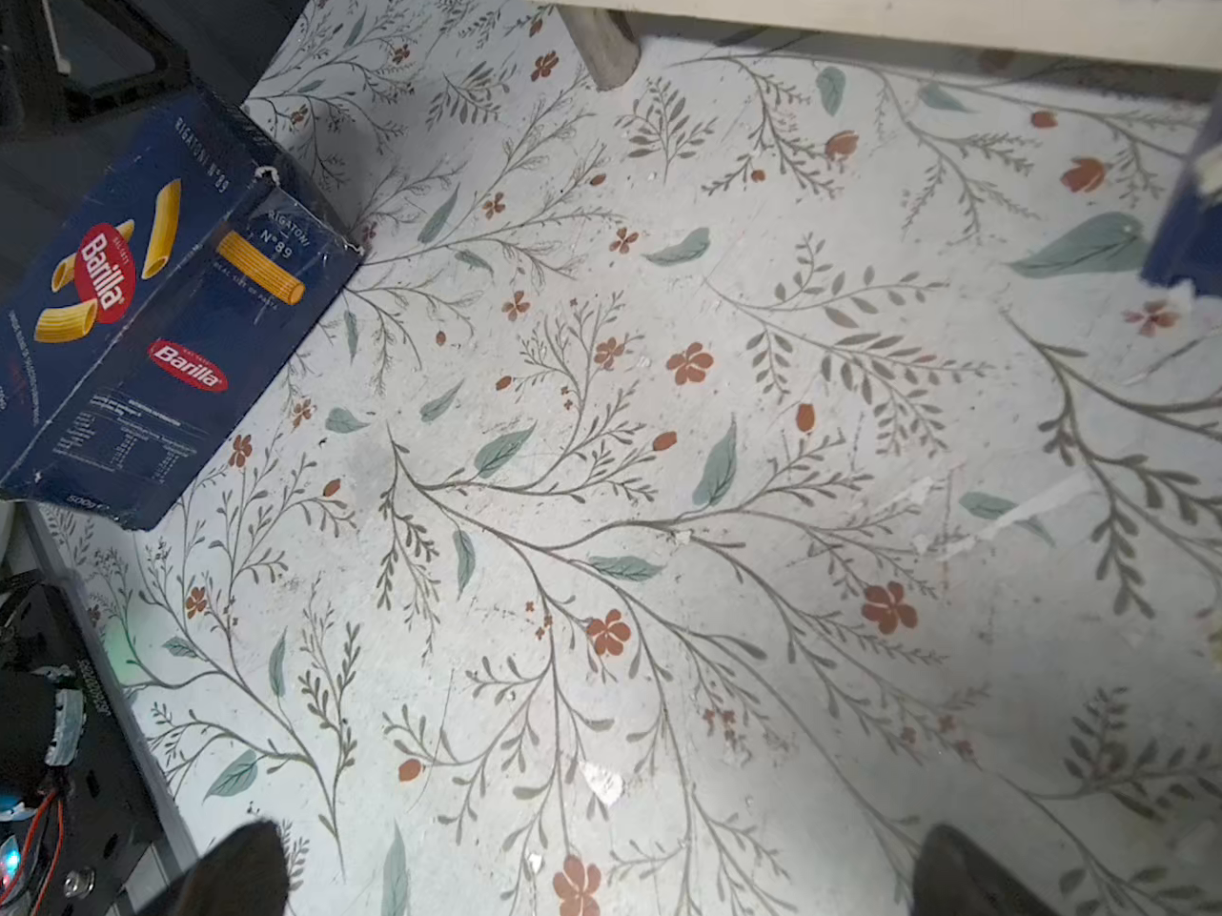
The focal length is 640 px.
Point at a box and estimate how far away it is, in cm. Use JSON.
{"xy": [202, 258], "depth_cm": 29.8}
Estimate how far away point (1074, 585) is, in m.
0.165
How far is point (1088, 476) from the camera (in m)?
0.171
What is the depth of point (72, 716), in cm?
31.9
